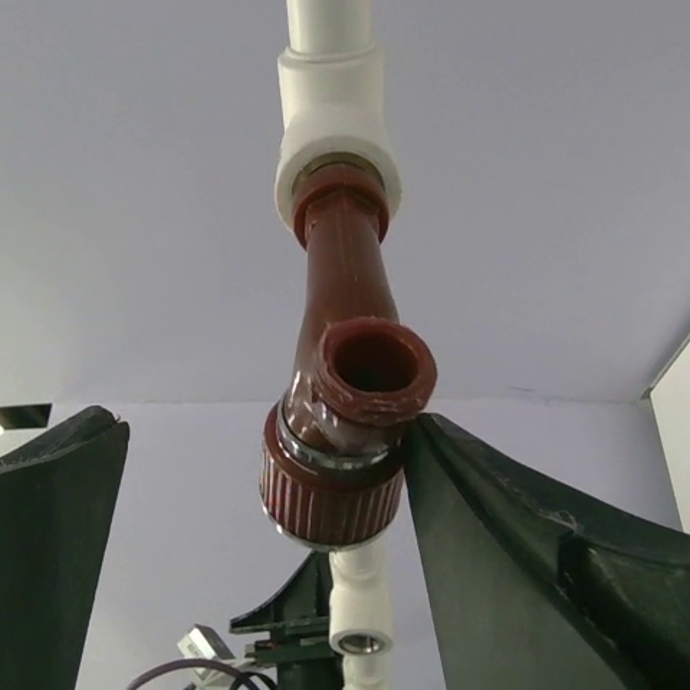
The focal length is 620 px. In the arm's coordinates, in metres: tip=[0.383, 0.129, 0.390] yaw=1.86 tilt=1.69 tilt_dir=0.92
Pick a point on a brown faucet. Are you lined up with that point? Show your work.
Brown faucet: pixel (351, 467)
Where the gripper would land if lowered straight down: right of the picture
Error right in the picture ≈ -0.015 m
Error up in the picture ≈ 0.010 m
Picture right, in the arm's axes = (cos(yaw), sin(yaw)) = (cos(1.86), sin(1.86)) = (-0.285, 0.958)
Picture up, in the arm's axes = (-sin(yaw), cos(yaw)) = (-0.958, -0.285)
Move = error right × picture right + error up × picture up = -0.015 × (-0.285, 0.958) + 0.010 × (-0.958, -0.285) = (-0.005, -0.017) m
Target = tip + move = (0.383, 0.129) + (-0.005, -0.017) = (0.378, 0.112) m
Length of the move = √((-0.005)² + (-0.017)²) = 0.018 m
Lined up (within 0.02 m)? 0.018 < 0.02, so yes
